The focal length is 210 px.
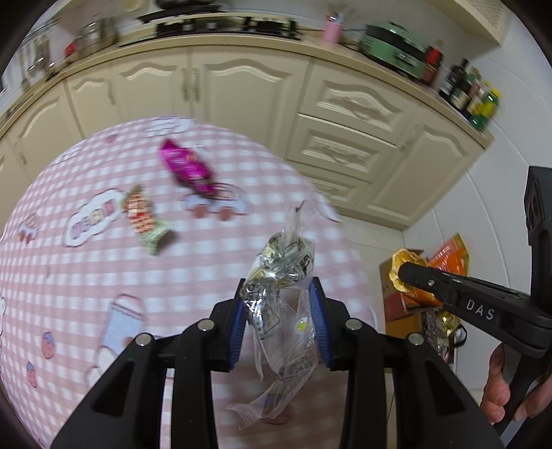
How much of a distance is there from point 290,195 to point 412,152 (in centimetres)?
76.6

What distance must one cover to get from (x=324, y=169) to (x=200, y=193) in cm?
76.1

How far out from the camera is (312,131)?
72.2cm

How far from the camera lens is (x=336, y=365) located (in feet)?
0.20

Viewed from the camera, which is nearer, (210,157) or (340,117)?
(210,157)

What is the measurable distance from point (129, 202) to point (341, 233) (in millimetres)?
214

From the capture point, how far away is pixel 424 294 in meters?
0.74

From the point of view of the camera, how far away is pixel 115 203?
0.600 feet

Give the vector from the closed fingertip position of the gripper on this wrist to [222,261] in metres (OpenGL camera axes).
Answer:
(-0.047, 0.009, -0.044)

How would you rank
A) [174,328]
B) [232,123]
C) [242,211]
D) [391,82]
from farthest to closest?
[232,123] > [391,82] > [242,211] > [174,328]

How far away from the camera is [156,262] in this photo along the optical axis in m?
0.16

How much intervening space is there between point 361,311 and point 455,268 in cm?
84.5

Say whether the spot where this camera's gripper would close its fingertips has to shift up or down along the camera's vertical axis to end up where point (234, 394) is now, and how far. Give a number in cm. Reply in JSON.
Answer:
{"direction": "down", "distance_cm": 8.6}

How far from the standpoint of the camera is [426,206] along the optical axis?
931mm

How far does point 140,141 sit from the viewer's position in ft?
0.78

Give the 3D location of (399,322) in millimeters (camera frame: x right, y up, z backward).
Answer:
(532, -399, -761)

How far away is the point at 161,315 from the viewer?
0.14 meters

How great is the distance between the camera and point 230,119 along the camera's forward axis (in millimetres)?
721

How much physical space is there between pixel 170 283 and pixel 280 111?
0.70 m

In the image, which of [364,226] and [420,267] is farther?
[364,226]

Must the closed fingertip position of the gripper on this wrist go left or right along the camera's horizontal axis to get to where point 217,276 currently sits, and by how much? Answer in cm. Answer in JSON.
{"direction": "left", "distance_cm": 5.0}

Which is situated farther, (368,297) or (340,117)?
(340,117)

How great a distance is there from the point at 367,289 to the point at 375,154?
0.74m

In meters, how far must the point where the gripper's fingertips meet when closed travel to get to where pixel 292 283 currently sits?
0.03

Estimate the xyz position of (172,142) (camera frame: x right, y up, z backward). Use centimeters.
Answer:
(-11.7, 9.8, -20.1)

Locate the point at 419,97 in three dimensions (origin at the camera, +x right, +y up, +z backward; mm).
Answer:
(478, 451, -493)

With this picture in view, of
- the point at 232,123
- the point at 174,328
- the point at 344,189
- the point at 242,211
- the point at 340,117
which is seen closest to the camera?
the point at 174,328
